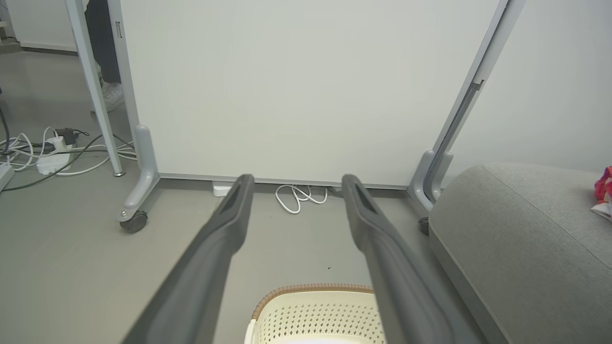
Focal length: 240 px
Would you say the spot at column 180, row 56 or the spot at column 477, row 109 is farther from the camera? spot at column 477, row 109
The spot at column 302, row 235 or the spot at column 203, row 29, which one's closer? spot at column 203, row 29
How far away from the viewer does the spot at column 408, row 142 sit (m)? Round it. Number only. 0.80
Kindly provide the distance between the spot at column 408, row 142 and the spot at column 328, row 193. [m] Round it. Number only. 0.34
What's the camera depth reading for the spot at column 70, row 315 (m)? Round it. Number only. 0.44
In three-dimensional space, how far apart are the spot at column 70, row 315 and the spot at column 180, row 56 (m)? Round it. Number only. 0.63
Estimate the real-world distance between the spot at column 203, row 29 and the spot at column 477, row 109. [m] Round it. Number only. 0.86
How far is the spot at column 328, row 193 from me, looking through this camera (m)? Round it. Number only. 0.92
